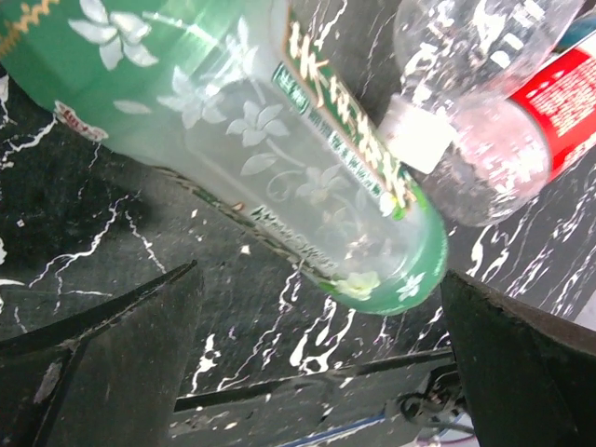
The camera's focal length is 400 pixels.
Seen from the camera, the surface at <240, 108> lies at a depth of 4 inches.
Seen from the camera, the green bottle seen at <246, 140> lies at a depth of 4 inches.
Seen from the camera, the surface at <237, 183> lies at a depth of 4 inches.
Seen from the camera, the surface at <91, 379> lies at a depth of 3 inches.
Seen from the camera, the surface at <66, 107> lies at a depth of 4 inches.
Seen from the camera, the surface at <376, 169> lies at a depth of 5 inches.
